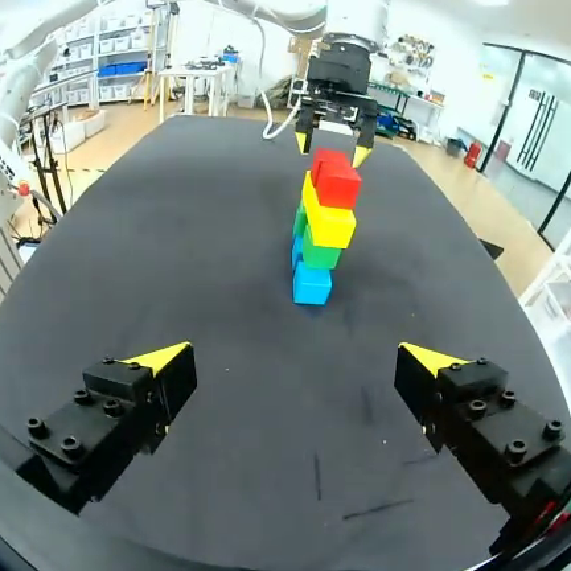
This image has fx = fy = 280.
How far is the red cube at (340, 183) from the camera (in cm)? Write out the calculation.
True size ≈ 3.6 cm
Edge pixels: (318, 181), (360, 186)
Size in pixels = √((360 − 318)² + (186 − 181)²) = 42 px
Depth = focal length × true size ÷ size in pixels = 280 × 3.6 ÷ 42 = 24.0 cm
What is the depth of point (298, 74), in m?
3.509
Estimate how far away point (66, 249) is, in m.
0.244
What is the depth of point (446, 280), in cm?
33.8
